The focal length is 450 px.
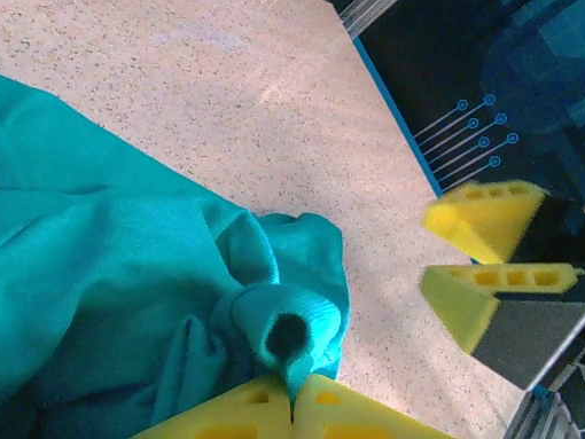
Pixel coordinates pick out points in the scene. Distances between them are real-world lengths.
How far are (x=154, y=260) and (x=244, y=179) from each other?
252mm

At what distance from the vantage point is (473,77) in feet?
2.432

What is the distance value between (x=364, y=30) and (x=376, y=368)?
0.677 metres

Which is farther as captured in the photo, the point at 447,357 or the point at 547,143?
the point at 547,143

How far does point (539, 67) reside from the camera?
68.1cm

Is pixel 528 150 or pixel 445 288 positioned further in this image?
pixel 528 150

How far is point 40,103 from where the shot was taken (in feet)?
0.839

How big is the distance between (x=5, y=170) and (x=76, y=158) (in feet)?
0.145

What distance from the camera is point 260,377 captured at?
0.284ft

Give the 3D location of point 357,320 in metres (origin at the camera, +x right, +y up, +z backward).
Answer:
(0.059, -0.092, -0.402)

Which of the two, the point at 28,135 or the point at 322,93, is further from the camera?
the point at 322,93

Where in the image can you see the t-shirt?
(70, 273)

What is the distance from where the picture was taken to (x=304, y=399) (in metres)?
0.077

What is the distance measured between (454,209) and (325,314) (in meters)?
0.196

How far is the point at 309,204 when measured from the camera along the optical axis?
1.438 ft

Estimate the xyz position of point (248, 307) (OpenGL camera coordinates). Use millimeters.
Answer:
(-9, -17, -87)

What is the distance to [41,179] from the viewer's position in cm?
23.8

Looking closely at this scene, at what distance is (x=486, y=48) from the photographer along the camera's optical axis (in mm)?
726
